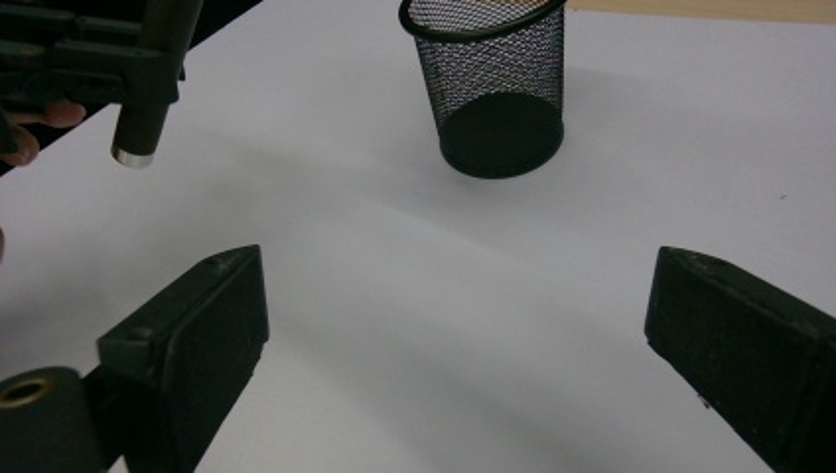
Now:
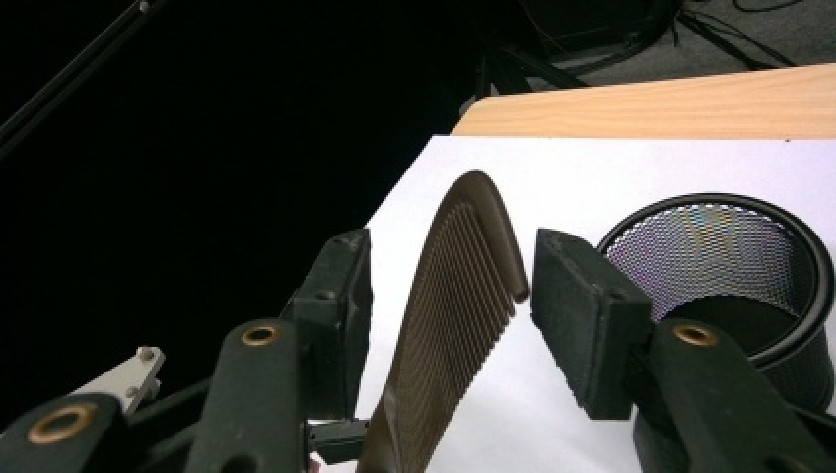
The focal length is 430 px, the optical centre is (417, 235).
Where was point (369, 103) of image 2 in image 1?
out of view
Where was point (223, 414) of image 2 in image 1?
on the gripper
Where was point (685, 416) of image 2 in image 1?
on the gripper
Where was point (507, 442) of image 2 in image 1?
[308, 197]
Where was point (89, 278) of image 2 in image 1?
out of view
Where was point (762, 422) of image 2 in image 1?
on the gripper
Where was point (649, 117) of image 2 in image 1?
out of view
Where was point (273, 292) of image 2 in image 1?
hidden
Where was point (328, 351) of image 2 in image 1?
on the gripper
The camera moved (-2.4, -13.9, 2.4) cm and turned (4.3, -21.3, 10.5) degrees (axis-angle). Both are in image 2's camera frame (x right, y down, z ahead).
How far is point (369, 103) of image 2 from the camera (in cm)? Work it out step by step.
Match in image 1: out of view, so can't triangulate
Depth ≈ 135.2 cm
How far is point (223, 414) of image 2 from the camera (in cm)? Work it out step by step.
Match in image 1: it moves with the camera, so can't triangulate
Depth ≈ 5.5 cm
